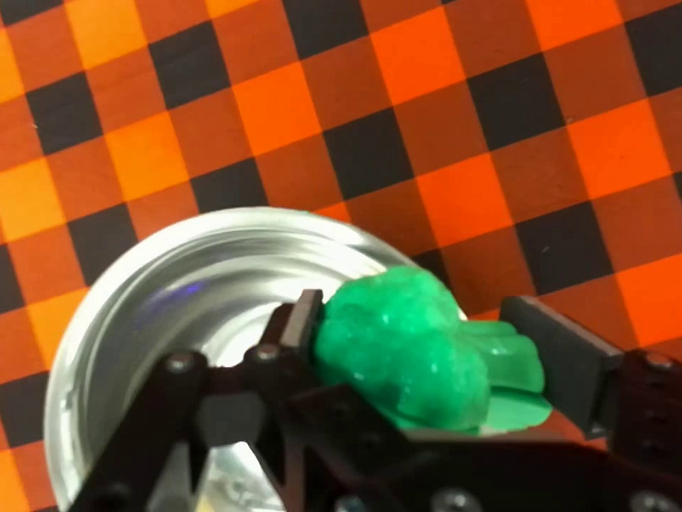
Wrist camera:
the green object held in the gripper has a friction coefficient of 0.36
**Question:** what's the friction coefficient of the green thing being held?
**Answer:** its friction coefficient is 0.36.

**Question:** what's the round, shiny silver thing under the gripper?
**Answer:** a metal bowl

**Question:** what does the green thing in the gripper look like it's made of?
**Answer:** it looks like shiny plastic or rubber.

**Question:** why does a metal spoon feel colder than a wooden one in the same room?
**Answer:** metal conducts heat away from your hand faster than wood does.

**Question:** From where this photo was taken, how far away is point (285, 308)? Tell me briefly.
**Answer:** 14.9 cm from the camera.

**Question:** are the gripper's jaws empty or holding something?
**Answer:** they're holding a lumpy green object.

